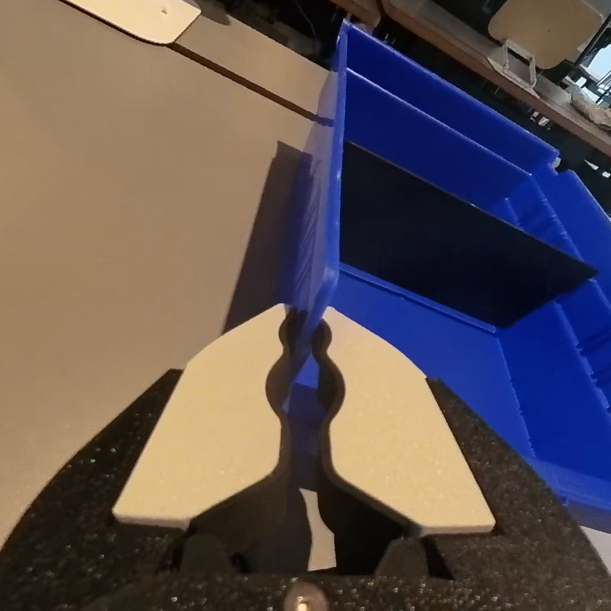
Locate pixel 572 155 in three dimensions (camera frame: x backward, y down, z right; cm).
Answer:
(-175.9, -64.1, 116.2)

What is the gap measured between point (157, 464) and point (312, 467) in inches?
4.89

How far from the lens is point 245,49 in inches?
18.42

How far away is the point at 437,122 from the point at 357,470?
329 millimetres

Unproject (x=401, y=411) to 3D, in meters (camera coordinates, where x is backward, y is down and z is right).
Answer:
(-0.081, 0.023, 0.020)

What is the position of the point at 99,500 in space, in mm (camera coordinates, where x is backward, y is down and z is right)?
(-62, 33, -34)

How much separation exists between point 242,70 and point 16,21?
7.69 inches

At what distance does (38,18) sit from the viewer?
1.050ft

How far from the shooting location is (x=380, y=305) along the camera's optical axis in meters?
0.27

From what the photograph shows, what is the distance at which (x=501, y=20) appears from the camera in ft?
5.11

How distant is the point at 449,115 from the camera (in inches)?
13.00

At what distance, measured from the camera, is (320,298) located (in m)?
0.11

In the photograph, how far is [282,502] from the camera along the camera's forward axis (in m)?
0.07

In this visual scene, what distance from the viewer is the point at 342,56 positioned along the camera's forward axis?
0.24 m

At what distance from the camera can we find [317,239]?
13.4 cm

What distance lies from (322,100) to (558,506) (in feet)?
0.89

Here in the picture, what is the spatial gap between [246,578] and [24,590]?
31 mm
